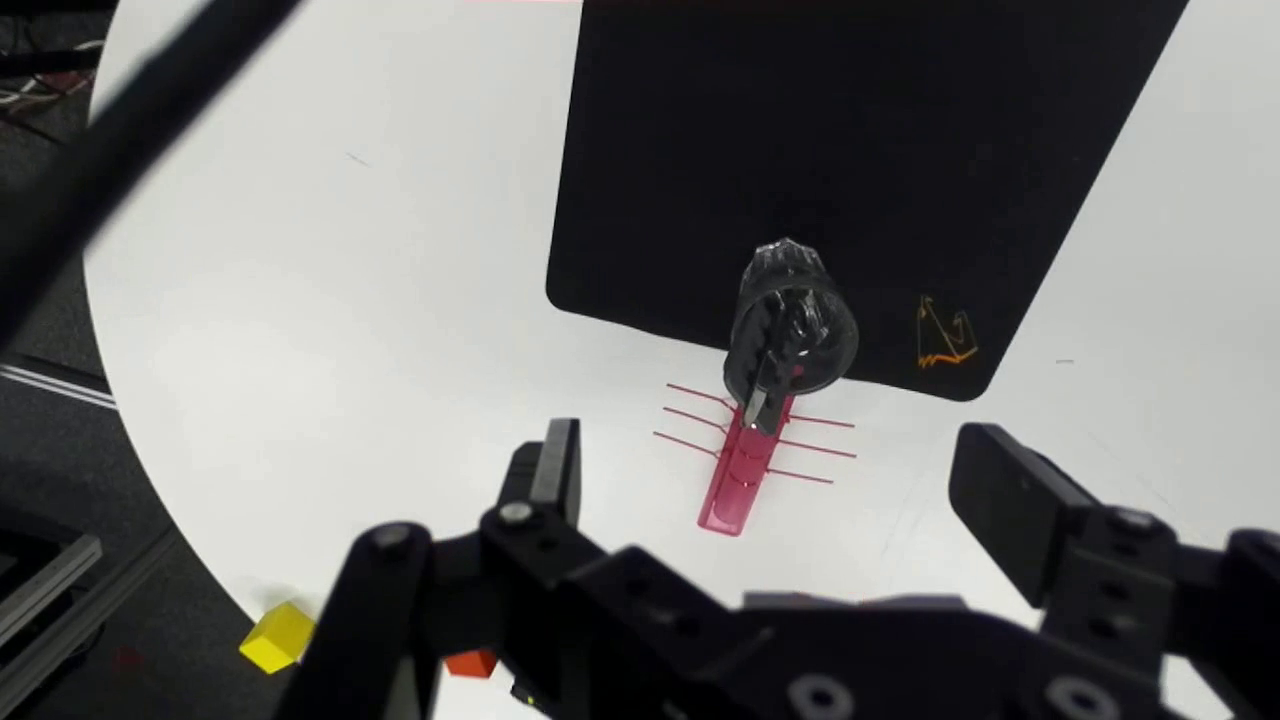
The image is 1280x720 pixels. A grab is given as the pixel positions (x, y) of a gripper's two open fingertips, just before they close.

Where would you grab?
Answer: [[708, 343], [784, 441]]

